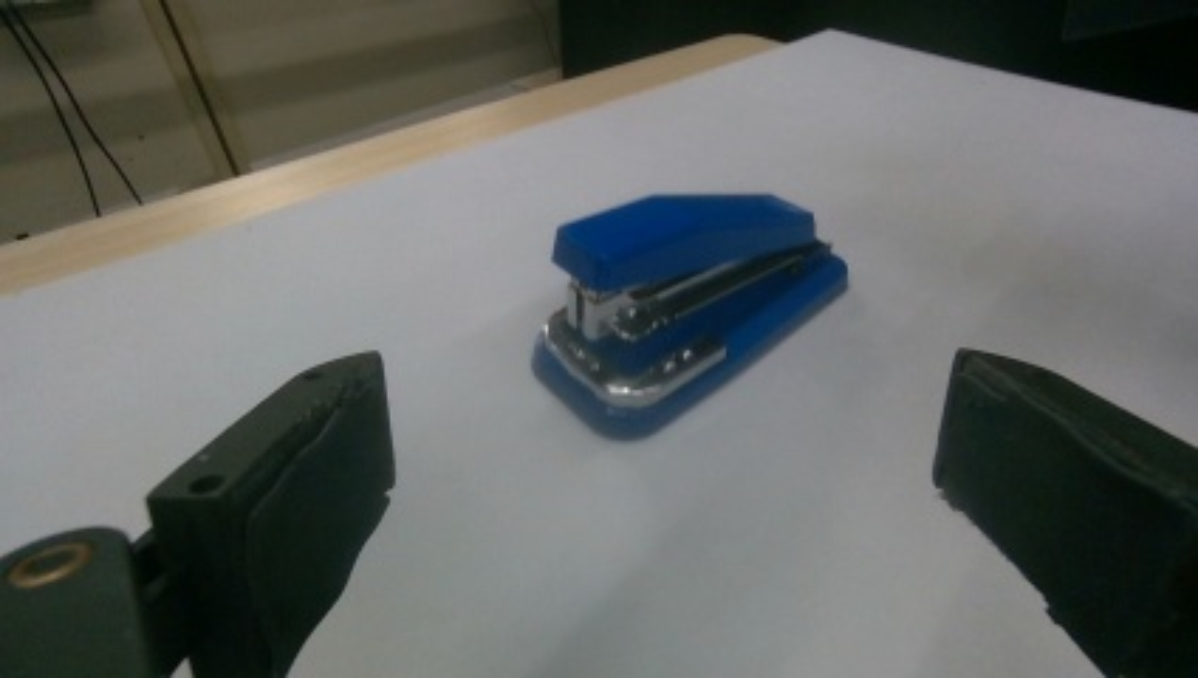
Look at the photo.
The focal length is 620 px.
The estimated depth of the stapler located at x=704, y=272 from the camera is 21.7 centimeters.
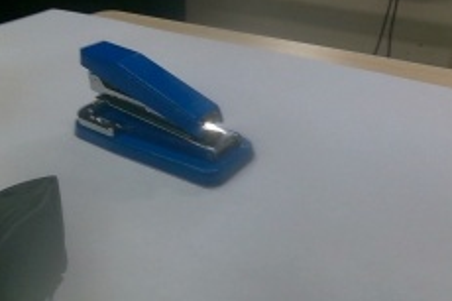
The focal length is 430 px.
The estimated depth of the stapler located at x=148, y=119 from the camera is 28.5 centimeters.
